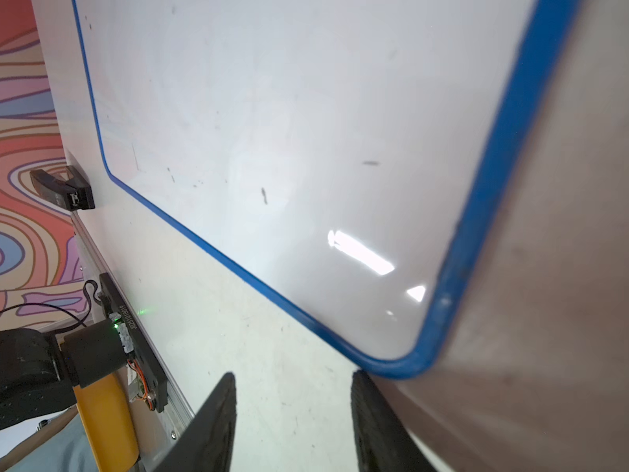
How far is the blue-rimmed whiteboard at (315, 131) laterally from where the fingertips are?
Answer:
right: 5 mm
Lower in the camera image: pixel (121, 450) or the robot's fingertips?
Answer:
pixel (121, 450)
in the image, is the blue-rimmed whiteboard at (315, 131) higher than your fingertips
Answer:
yes
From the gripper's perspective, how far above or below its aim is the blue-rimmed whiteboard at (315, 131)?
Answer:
up: 78 mm
